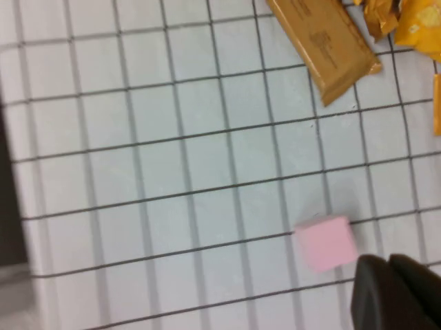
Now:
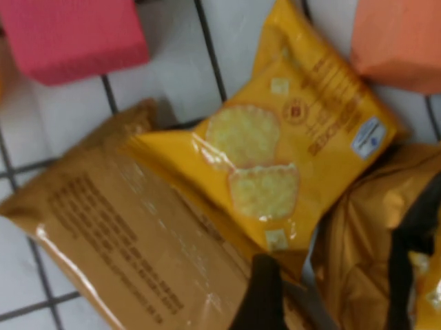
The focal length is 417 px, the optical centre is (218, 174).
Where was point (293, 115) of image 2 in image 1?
out of view
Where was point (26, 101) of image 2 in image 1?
out of view
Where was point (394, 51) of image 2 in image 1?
out of view
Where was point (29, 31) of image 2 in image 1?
out of view
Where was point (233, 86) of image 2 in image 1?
out of view
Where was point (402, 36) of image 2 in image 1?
out of view
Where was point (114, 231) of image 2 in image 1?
out of view
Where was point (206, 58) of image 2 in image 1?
out of view
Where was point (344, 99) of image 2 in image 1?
out of view
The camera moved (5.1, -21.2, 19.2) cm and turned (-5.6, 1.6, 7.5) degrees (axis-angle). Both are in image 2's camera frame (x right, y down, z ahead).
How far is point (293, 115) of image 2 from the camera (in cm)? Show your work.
Match in image 1: out of view, so can't triangulate
Depth by eye ≈ 13.1 cm
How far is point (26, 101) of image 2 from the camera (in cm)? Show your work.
Match in image 1: out of view, so can't triangulate
Depth by eye ≈ 14.7 cm
